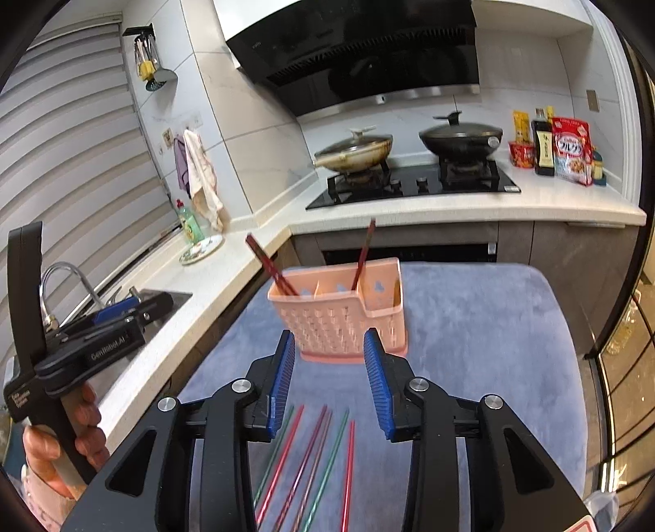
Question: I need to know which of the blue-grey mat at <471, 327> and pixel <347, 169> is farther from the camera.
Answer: pixel <347, 169>

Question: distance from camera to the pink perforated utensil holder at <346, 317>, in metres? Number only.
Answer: 0.340

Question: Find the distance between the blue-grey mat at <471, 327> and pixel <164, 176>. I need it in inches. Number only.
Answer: 50.2

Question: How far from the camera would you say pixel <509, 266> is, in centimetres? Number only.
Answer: 45.3

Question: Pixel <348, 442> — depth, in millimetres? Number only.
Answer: 284

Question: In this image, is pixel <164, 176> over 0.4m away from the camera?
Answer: yes

